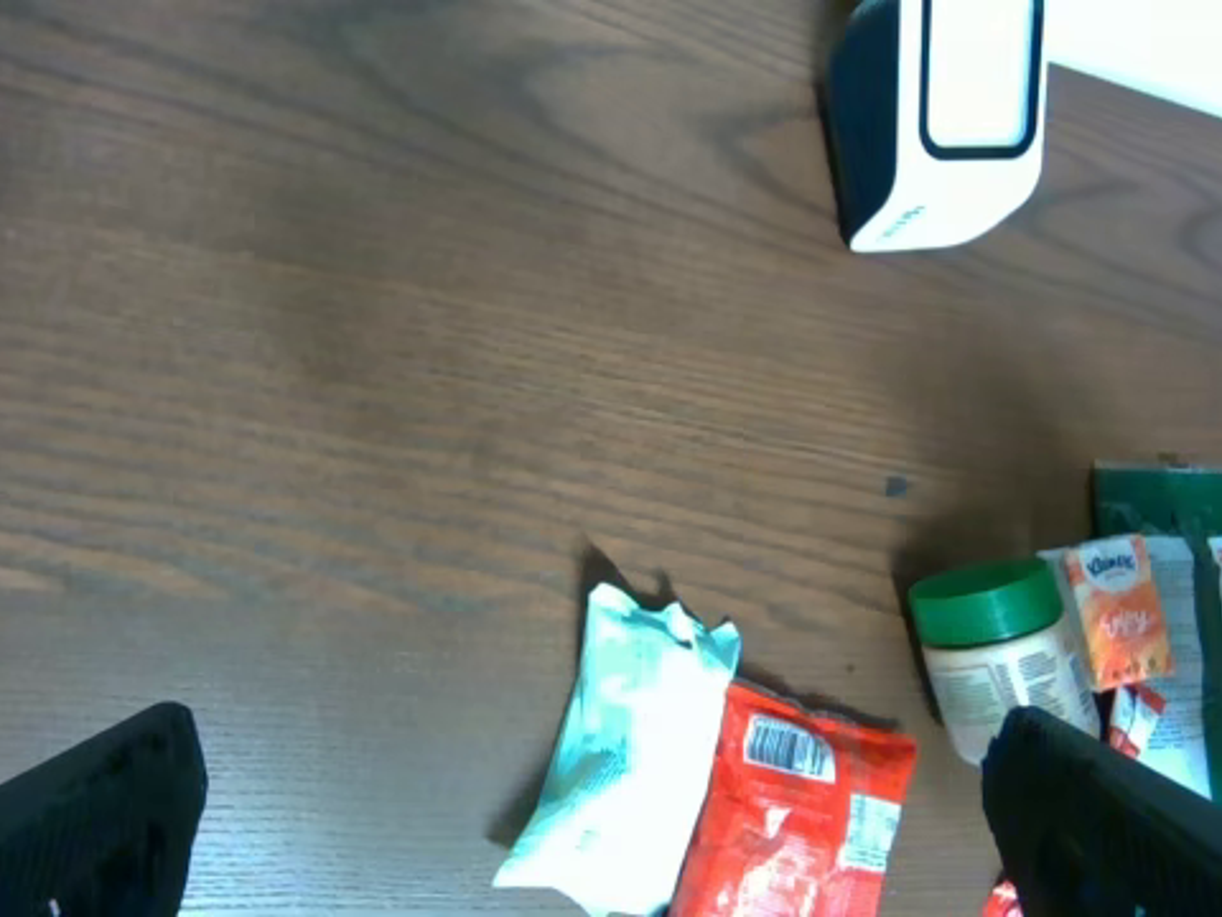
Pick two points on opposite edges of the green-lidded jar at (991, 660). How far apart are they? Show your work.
Physical size ≈ 6.6 cm
Edges: (929, 678), (1073, 638)
Size in the image = √((1073 − 929)² + (678 − 638)²) = 149 px
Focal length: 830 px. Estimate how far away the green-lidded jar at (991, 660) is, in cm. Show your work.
Distance from the camera = focal length × physical size / size in the image = 830 × 6.6 / 149 = 36.8 cm
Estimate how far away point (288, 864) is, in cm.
32.2
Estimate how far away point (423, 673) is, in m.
0.347
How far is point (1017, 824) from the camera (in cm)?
8.8
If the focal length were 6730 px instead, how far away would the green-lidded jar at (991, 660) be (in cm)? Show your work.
Distance from the camera = focal length × physical size / size in the image = 6730 × 6.6 / 149 = 298.1 cm
